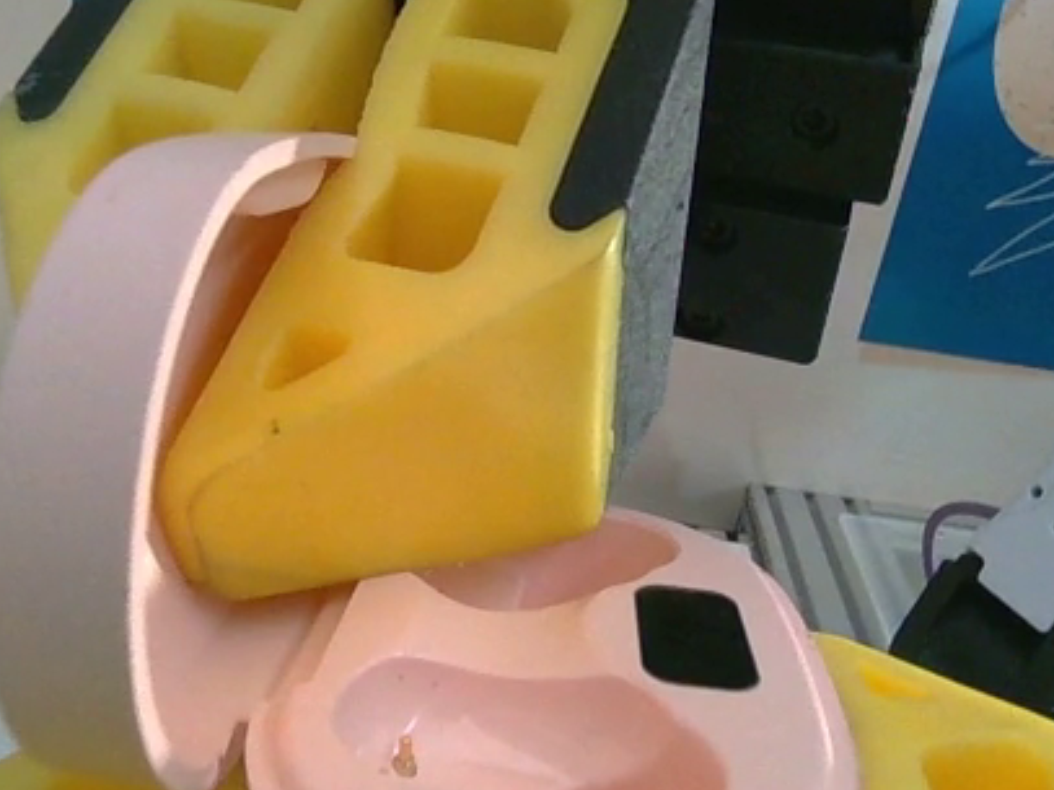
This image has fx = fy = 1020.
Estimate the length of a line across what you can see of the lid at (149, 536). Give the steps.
Real size: about 3.9 cm
Endpoints: (132, 774), (178, 138)
Size in pixels = sqrt((178 - 132)^2 + (774 - 138)^2) = 638 px
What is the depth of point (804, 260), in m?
0.133
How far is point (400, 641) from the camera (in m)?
0.073
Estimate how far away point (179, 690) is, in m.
0.062
